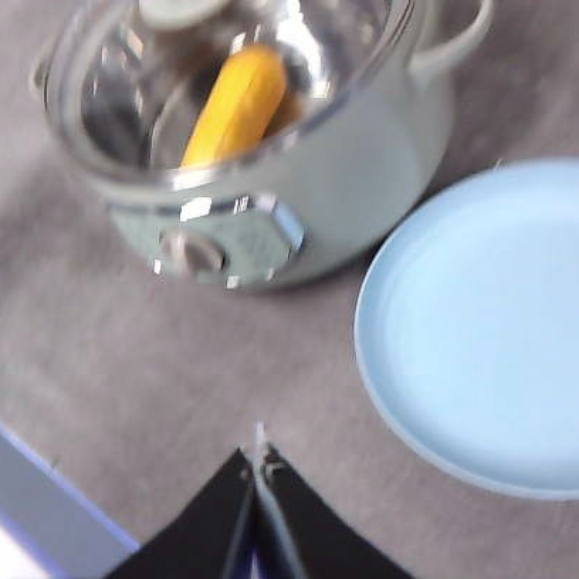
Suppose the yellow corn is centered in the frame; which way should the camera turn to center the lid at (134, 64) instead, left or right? left
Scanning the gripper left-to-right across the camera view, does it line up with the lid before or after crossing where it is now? before
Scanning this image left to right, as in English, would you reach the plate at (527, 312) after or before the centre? after
